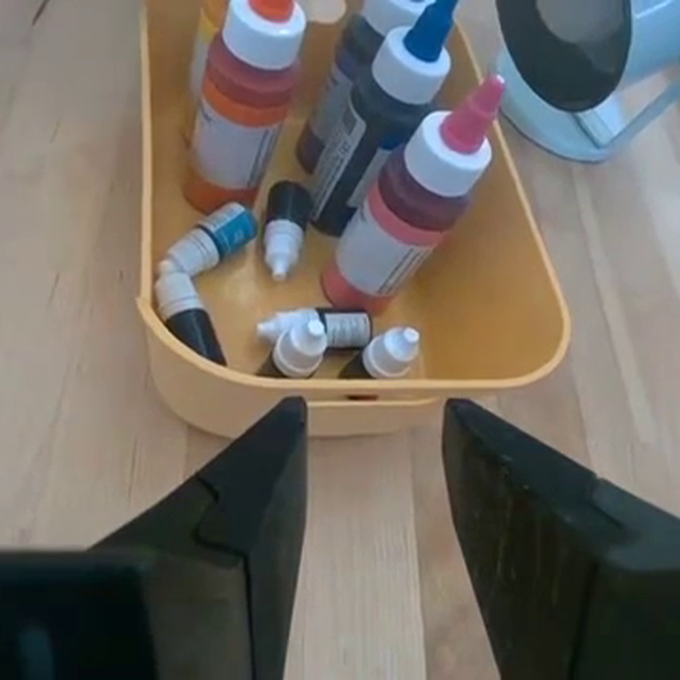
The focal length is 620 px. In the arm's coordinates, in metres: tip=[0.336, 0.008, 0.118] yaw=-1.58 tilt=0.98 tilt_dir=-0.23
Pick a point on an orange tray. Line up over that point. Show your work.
Orange tray: at (480, 301)
Going straight down, the gripper lands at: (230, 591)
Gap right in the picture ≈ 0.085 m
Gap up in the picture ≈ 0.110 m
Picture right, in the arm's axes = (cos(yaw), sin(yaw)) = (cos(-1.58), sin(-1.58)) = (-0.009, -1.000)
Picture up, in the arm's axes = (-sin(yaw), cos(yaw)) = (1.000, -0.009)
Move = gap right · picture right + gap up · picture up = 0.085 · (-0.009, -1.000) + 0.110 · (1.000, -0.009) = (0.109, -0.086) m
Goal = tip + move = (0.336, 0.008) + (0.109, -0.086) = (0.445, -0.078) m
Distance to move = √(0.109² + (-0.086)²) = 0.139 m
Lined up to begin with (within 0.02 m)? 0.139 ≥ 0.02, so no
